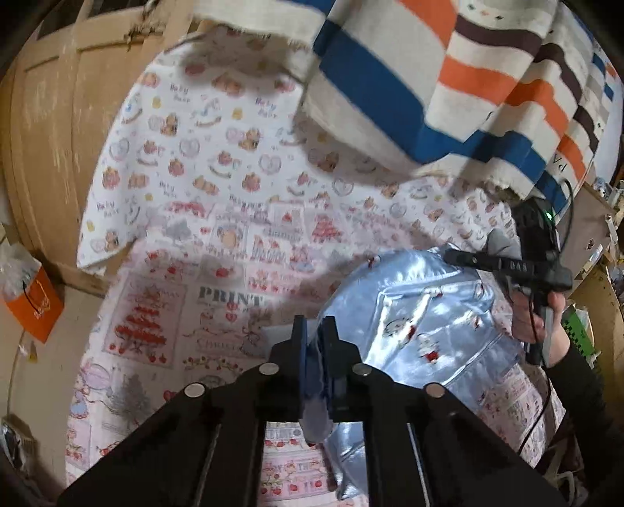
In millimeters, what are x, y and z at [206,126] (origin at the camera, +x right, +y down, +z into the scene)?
(-150, -193, 284)

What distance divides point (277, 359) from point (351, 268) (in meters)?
0.19

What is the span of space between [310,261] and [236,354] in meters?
0.13

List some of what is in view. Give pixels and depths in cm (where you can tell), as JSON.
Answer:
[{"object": "pants", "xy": [421, 332], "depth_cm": 20.2}, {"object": "striped blanket", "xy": [448, 78], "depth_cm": 21.8}, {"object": "wooden cabinet", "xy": [42, 116]}]

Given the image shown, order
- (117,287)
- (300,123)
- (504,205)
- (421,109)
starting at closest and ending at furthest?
(117,287)
(421,109)
(300,123)
(504,205)

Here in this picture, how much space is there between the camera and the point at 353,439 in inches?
4.77

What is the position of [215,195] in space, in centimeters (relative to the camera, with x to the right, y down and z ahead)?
(-15.9, -11.0, 36.8)

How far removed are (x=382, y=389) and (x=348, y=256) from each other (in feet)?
0.72

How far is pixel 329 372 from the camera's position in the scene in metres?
0.08

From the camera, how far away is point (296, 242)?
27.4 centimetres

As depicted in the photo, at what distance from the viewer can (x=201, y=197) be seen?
1.201 ft

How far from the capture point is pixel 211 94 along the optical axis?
0.25 meters

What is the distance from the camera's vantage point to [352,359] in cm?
8.9

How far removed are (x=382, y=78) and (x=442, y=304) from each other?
25.3 centimetres

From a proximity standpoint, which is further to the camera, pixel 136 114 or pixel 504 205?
pixel 504 205

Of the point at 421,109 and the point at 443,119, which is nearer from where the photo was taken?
the point at 421,109

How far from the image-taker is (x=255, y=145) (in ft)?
1.05

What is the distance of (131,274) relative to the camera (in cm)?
15.7
